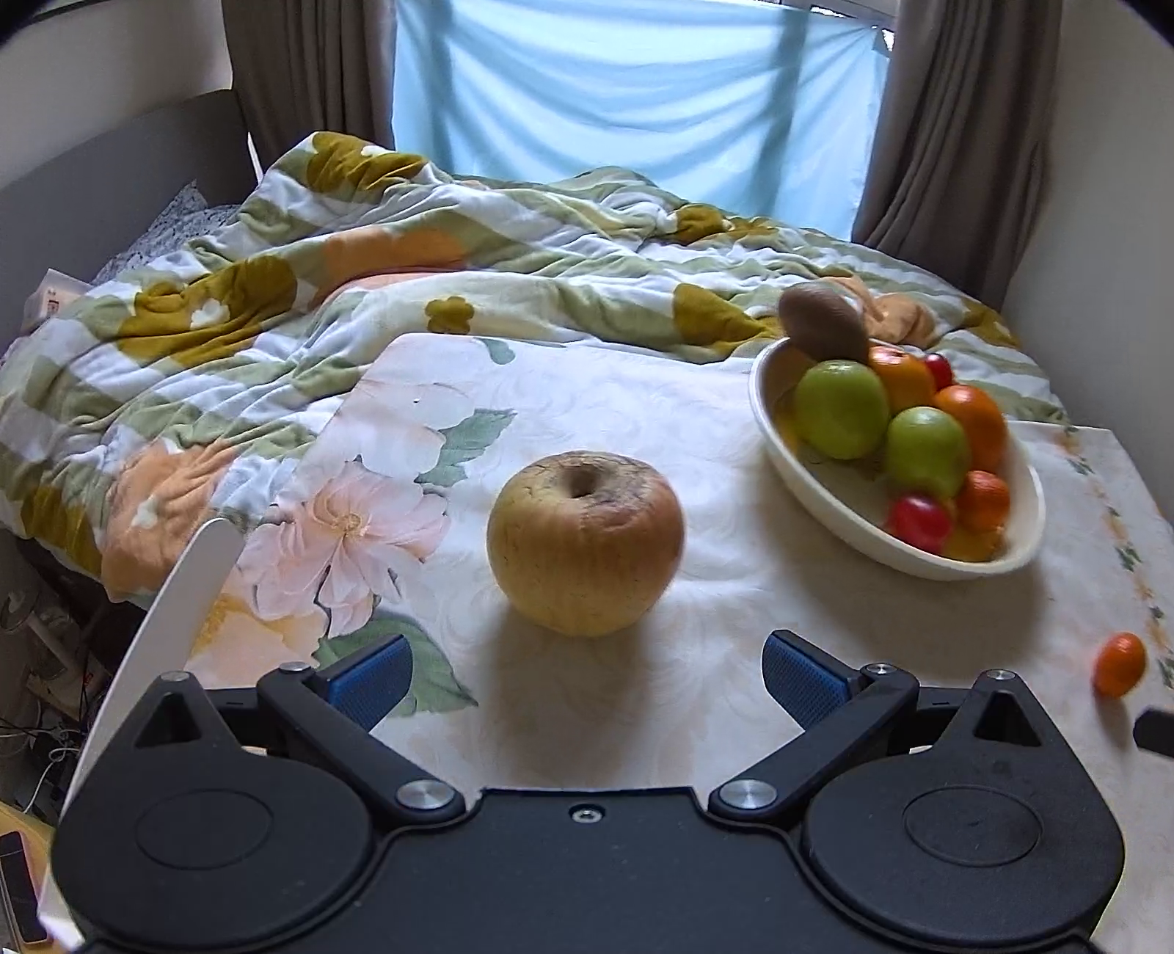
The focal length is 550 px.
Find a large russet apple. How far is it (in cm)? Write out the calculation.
Pixel: (585, 538)
Edges: (486, 534), (681, 553)
Apparent size = √((681 - 486)² + (553 - 534)²) = 196 px
Actual size ≈ 6.8 cm
Depth = focal length × actual size / apparent size = 550 × 6.8 / 196 = 19.1 cm
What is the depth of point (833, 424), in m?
0.261
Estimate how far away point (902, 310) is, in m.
0.799
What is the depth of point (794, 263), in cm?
89.1
